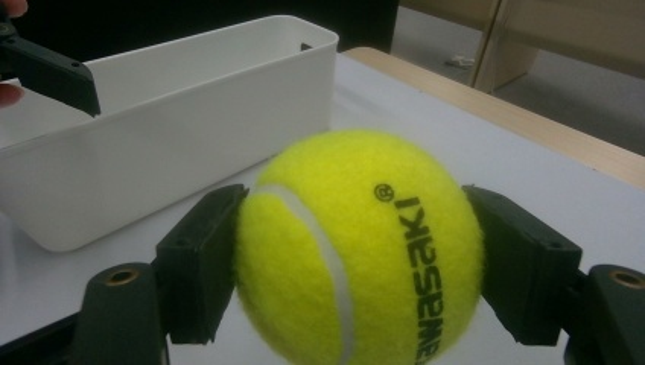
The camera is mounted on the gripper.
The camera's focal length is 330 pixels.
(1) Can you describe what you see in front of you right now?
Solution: A bright yellow-green tennis ball with dark lettering sits between my two black gripper fingers, above a pale tabletop. Behind it is a long white bin, and at the upper left there is another black gripper-like part with someone's fingertips beside it. The table has a light wood-coloured edge, and the floor shows beyond it.
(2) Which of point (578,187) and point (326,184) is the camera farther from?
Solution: Of the two, point (578,187) and point (326,184), the farther is point (578,187).
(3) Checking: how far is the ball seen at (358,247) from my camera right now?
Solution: The depth of the ball seen at (358,247) is 5.9 cm.
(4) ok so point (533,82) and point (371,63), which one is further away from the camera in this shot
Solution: Between point (533,82) and point (371,63), the one lying at greater depth is point (533,82).
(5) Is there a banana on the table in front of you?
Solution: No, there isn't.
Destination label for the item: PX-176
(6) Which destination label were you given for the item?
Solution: The destination label is PX-176.
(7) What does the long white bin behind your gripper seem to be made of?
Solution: Smooth plastic, it seems.
